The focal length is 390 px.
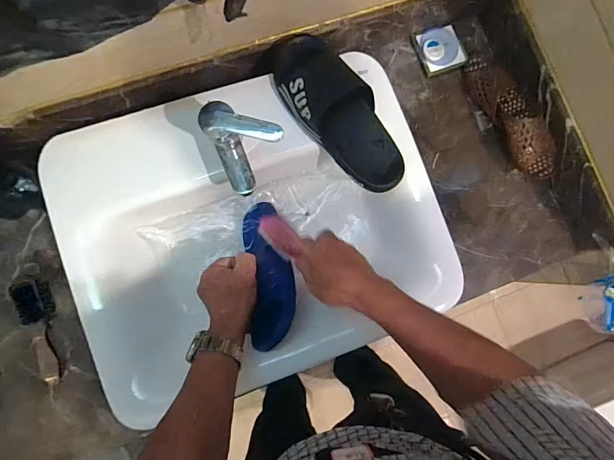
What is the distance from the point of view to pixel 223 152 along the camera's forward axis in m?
0.540

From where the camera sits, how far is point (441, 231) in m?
0.614

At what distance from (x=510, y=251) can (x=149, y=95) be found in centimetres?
68.9

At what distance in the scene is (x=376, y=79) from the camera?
63.1cm

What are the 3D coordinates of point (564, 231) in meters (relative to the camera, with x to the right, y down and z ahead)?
(0.496, 0.002, 0.712)

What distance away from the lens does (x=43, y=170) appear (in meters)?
0.594

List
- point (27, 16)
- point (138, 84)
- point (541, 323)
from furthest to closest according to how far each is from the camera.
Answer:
point (541, 323), point (138, 84), point (27, 16)

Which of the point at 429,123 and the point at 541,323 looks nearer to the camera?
the point at 429,123

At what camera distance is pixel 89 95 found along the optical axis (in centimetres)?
61.4

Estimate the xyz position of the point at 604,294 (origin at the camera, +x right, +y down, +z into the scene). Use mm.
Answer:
(548, 119, 674)

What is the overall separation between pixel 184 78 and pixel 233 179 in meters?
0.216

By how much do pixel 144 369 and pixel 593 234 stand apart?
762 mm

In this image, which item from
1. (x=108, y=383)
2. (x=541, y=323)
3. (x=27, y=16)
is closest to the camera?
(x=27, y=16)

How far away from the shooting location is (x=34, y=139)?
64.2 centimetres

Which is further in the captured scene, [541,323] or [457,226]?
[541,323]

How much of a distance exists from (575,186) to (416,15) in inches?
16.48

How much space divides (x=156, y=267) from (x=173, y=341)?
11.8 centimetres

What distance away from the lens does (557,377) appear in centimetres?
138.6

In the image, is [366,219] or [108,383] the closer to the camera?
[108,383]

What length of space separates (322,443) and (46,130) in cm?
60.4

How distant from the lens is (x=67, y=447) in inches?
25.74

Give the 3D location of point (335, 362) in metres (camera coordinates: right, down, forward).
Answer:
(0.096, 0.434, 1.286)

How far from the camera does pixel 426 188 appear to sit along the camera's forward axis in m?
0.620
